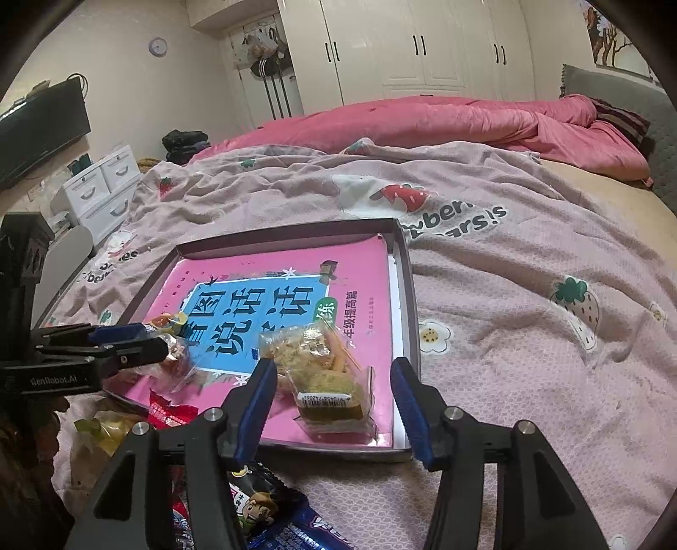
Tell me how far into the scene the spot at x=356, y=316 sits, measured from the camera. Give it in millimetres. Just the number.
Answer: 213
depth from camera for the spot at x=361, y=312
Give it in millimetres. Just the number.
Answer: 215
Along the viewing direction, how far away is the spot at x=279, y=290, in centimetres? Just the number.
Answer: 25
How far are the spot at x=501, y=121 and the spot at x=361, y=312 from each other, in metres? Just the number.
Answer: 0.77
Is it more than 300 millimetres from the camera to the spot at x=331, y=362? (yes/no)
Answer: no
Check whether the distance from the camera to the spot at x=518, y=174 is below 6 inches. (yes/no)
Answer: no
